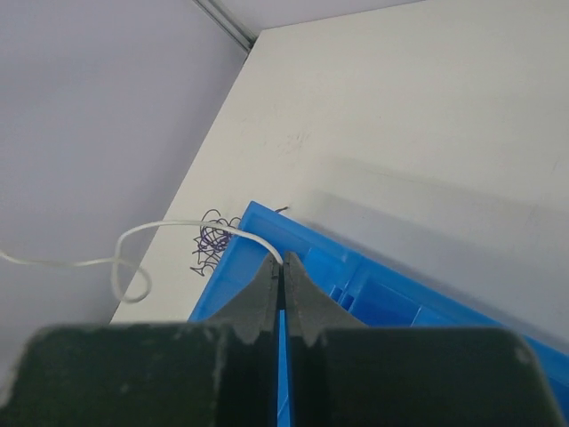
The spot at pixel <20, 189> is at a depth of 60 cm.
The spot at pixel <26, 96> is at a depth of 57 cm.
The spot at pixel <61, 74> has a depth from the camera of 59 cm.
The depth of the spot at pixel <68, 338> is 3 cm.
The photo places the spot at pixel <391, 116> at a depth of 44 cm.
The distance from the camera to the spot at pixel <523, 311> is 28 cm.
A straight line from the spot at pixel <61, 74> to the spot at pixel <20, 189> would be 21 cm long.
